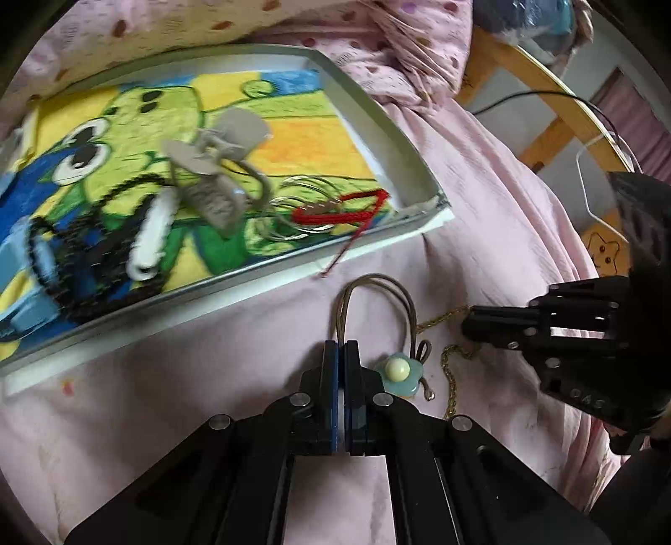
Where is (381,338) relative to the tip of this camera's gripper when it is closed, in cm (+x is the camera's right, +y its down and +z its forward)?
(2.4, -0.5, 0.5)

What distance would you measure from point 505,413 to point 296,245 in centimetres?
18.1

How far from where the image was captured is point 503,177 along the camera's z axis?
0.269m

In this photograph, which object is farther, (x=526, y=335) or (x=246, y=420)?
(x=526, y=335)

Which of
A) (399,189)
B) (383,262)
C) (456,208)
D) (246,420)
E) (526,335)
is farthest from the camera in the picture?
(456,208)

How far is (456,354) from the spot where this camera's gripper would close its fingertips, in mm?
80

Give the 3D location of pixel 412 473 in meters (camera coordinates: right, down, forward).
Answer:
(0.018, 0.045, 0.047)

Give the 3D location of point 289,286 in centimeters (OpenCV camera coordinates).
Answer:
(-2.4, 0.2, 12.9)

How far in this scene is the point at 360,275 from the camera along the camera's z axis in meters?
0.148

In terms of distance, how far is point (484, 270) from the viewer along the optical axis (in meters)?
0.187

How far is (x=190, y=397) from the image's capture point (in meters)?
0.090

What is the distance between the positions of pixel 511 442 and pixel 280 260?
195 mm

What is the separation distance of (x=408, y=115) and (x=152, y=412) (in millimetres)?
364

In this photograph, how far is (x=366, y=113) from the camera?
0.630ft

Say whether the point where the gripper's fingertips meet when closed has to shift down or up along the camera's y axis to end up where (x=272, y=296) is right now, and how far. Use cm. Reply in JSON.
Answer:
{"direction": "up", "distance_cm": 2.8}

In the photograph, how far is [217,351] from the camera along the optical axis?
10.3 centimetres

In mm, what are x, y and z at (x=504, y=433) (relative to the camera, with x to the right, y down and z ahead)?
(116, 105, 128)

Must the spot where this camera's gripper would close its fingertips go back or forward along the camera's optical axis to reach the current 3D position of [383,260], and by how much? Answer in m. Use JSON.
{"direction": "forward", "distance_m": 0.029}

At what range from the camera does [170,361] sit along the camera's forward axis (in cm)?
9.3

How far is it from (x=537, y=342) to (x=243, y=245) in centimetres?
16.2

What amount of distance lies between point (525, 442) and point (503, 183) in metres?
0.298

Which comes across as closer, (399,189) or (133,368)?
(133,368)

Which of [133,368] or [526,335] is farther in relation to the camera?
[526,335]

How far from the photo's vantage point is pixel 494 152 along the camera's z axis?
27.8 centimetres

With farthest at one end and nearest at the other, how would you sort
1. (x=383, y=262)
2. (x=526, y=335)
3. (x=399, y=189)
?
(x=399, y=189), (x=383, y=262), (x=526, y=335)

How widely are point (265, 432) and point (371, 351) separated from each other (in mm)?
78

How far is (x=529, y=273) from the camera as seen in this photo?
8.17 inches
